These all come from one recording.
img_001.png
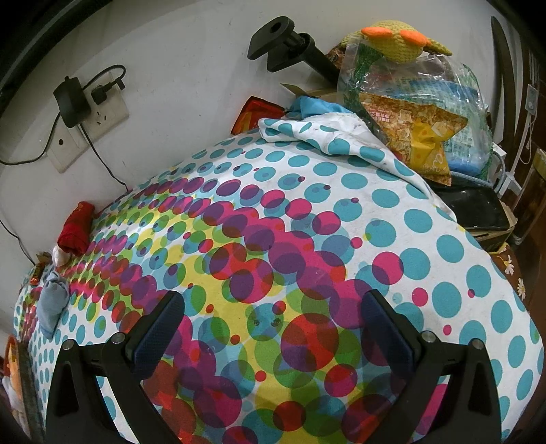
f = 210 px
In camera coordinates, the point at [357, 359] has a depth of 93 mm.
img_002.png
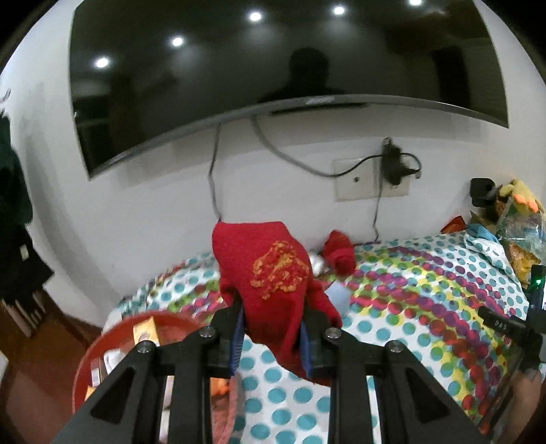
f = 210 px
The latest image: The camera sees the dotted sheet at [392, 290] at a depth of 328 mm.
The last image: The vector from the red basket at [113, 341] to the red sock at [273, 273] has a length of 429 mm.
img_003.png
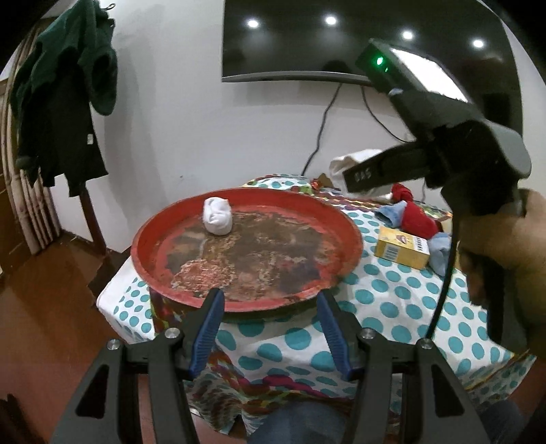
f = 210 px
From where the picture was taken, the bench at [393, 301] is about 211 mm away.
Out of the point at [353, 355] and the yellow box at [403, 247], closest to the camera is the point at [353, 355].
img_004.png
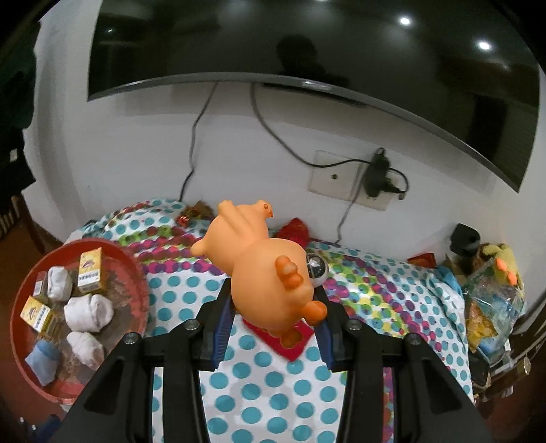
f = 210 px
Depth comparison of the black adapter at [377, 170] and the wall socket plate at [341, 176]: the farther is the wall socket plate.
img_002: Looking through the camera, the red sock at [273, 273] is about 92 mm away.
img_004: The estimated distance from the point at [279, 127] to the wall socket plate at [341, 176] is 149 mm.
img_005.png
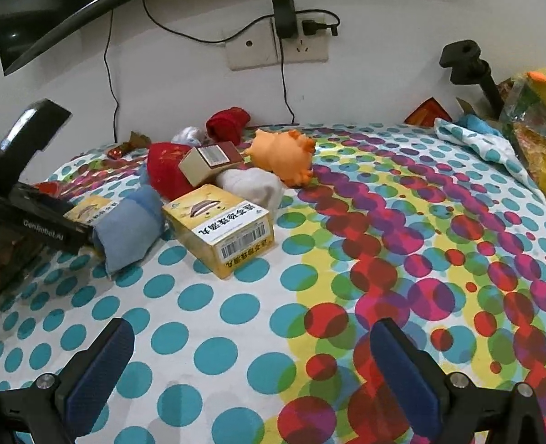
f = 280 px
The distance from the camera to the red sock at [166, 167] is 278 mm.
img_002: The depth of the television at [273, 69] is 216 mm.
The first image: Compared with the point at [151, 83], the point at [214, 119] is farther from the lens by 82 mm.
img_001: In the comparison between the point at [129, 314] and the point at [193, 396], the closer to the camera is the point at [193, 396].
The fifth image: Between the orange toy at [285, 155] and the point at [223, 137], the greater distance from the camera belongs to the point at [223, 137].
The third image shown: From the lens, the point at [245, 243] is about 318 mm away.
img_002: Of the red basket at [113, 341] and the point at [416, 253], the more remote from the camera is the point at [416, 253].
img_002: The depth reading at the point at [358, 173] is 376 mm.
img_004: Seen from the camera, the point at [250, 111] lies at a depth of 340 mm.
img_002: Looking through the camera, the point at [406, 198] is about 391 mm away.
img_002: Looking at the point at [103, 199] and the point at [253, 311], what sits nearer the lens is the point at [253, 311].
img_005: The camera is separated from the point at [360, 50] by 392 mm.
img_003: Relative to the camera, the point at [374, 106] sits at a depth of 443 mm.
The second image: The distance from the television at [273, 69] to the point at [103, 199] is 562 mm.
